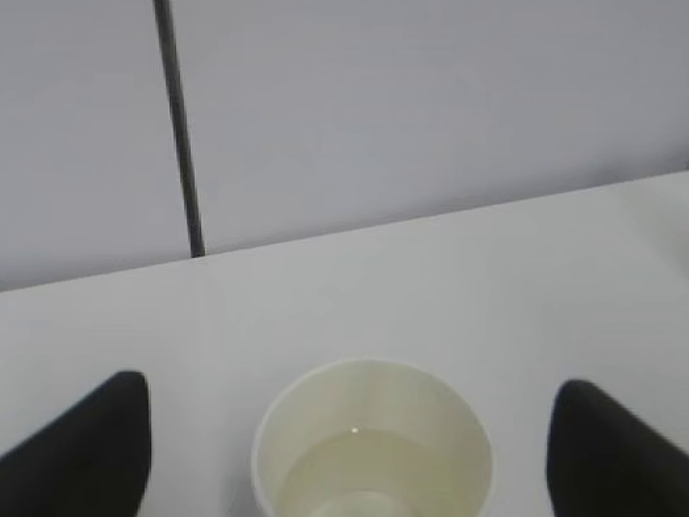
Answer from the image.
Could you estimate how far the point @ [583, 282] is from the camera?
15.5 in
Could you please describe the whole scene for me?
A pale, cream-coloured cup is at the bottom of the view, between two dark, blurry gripper fingers. Around it is a plain whitish surface. Behind that is a light grey backdrop with a dark, nearly vertical line on the left.
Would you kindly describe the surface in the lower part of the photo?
It is a plain, smooth, pale surface with a straight edge.
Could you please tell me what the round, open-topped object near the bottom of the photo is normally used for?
Holding drinks or other contents
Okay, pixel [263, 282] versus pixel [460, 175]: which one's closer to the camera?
Pixel [263, 282]
